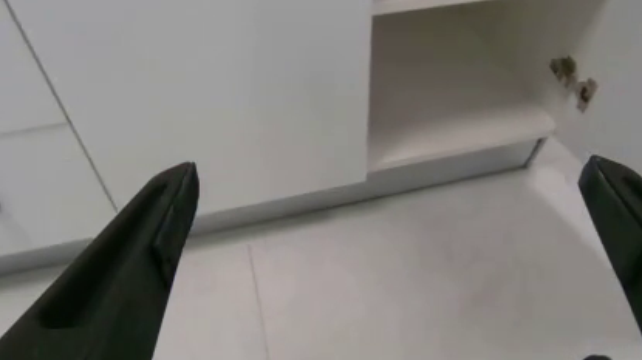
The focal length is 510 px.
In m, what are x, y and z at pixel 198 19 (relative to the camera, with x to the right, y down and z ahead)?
(-0.135, -0.179, 0.590)

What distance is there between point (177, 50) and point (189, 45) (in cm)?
1.5

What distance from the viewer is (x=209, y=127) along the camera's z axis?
0.69m

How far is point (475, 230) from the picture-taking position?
2.890 ft

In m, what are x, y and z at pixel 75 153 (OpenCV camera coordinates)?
(-0.314, -0.032, 0.679)

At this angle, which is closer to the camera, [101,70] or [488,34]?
[101,70]

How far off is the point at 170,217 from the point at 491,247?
816mm

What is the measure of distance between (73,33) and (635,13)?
2.360 feet

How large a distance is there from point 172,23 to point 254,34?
91mm

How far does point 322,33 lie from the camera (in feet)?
2.08

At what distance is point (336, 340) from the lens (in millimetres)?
755

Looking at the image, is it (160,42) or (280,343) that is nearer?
(160,42)

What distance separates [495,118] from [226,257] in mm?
537

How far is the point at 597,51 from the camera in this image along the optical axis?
770 millimetres

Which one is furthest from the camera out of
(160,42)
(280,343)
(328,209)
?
(328,209)

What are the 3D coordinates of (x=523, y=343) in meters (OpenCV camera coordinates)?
(0.307, 0.248, 0.732)

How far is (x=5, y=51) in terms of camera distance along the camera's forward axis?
574 millimetres

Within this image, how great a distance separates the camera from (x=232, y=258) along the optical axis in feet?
2.84

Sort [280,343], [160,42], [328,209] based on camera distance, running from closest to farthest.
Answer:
[160,42], [280,343], [328,209]

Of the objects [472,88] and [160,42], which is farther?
[472,88]

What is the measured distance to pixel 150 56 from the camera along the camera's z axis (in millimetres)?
609

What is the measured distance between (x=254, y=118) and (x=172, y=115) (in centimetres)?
10.4

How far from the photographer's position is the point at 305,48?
645 mm
